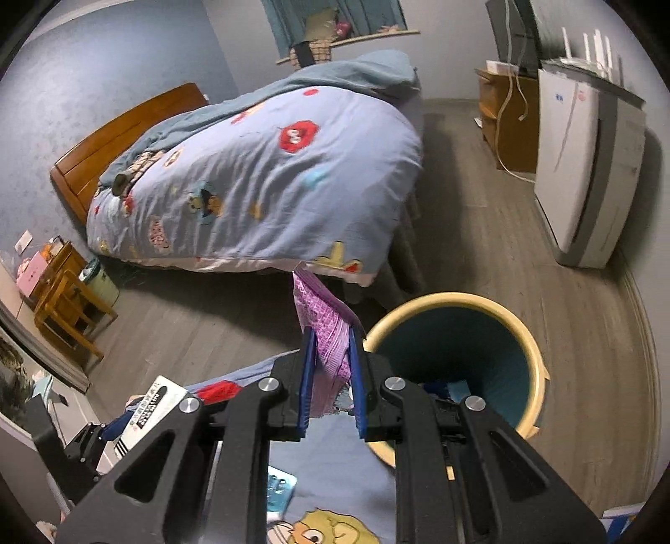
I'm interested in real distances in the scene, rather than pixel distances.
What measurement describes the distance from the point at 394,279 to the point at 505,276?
15.72 inches

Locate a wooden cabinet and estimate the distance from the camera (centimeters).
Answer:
(508,121), 80.8 centimeters

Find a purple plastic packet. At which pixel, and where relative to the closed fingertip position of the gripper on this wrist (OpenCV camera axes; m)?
(324,334), offset (-0.004, -0.009, -0.013)

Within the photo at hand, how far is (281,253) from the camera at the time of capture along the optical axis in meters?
0.441

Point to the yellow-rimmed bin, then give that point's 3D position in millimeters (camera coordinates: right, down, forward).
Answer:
(456, 347), at (225, 132, 413)

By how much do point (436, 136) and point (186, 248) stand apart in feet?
5.396

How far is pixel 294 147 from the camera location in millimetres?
416

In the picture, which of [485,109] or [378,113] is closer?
[378,113]

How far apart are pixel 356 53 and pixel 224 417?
10.048 ft

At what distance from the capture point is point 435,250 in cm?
78.9

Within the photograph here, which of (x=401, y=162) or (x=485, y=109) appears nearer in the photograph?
(x=401, y=162)

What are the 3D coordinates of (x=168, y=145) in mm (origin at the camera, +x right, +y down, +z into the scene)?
(-734, -578, 877)

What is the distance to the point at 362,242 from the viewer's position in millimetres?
337

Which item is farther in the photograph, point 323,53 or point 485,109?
point 323,53

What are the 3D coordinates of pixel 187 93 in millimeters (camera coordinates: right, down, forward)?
(-1503, -1884, 1879)

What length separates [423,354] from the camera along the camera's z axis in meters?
0.435

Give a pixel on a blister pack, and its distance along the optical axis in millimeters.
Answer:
(280, 490), 246 millimeters

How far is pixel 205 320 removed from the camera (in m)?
0.852

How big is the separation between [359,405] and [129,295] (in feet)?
5.404

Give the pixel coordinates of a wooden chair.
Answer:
[70,309]

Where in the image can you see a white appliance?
[586, 176]

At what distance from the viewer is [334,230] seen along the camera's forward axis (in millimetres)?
348

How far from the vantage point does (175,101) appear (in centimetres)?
176.6
